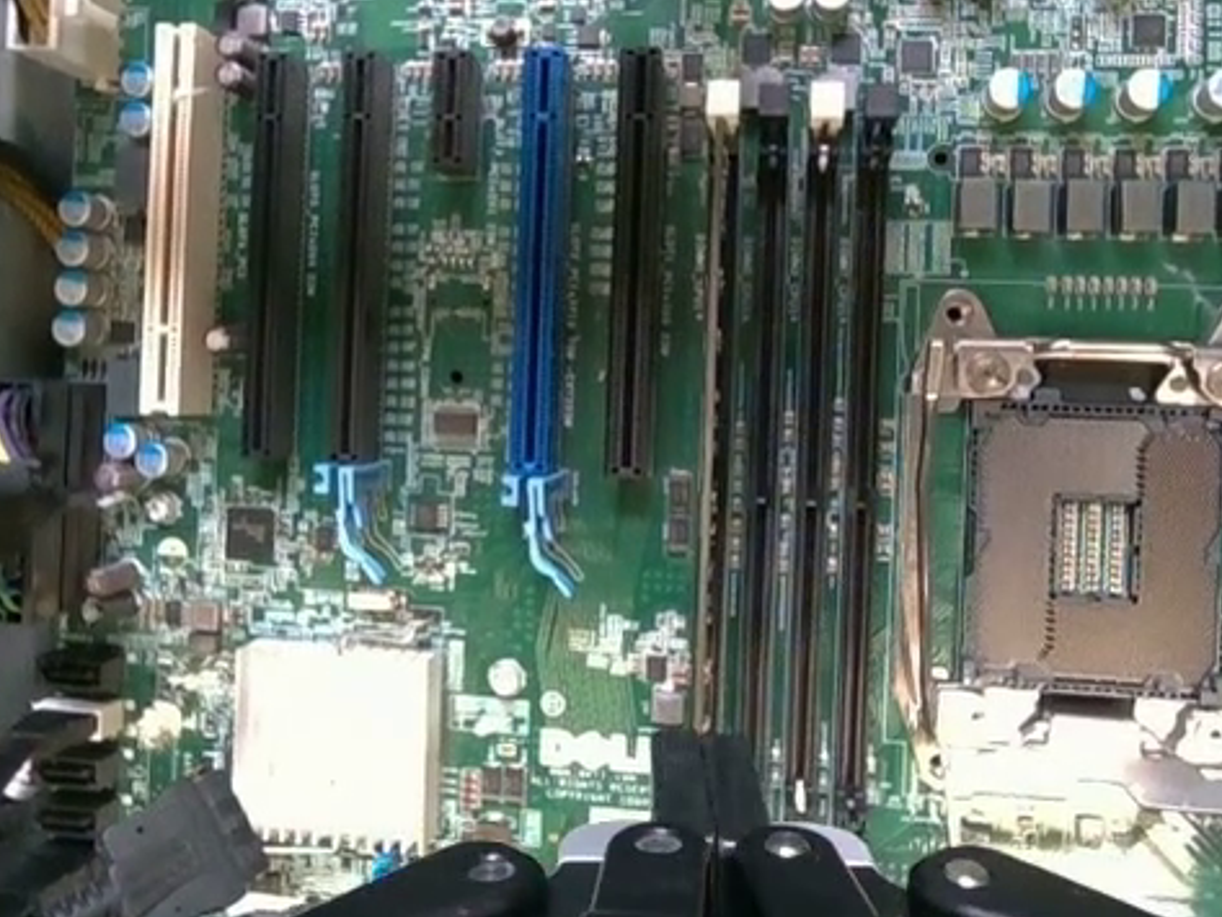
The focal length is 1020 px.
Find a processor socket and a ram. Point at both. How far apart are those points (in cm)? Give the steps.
Processor socket: at (1099, 535), depth ~ 20.7 cm
Ram: at (719, 419), depth ~ 21.6 cm
Offset in the image plane ~ 8.0 cm
Depth offset = 21.6 - 20.7 = 0.9 cm
Straight-line distance = sqrt(offset in the image plane**2 + depth offset**2) = sqrt(8.0**2 + 0.9**2) = 8.1 cm
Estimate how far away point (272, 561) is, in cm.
23.2
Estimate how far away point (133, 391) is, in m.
0.23
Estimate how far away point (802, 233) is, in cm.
21.5
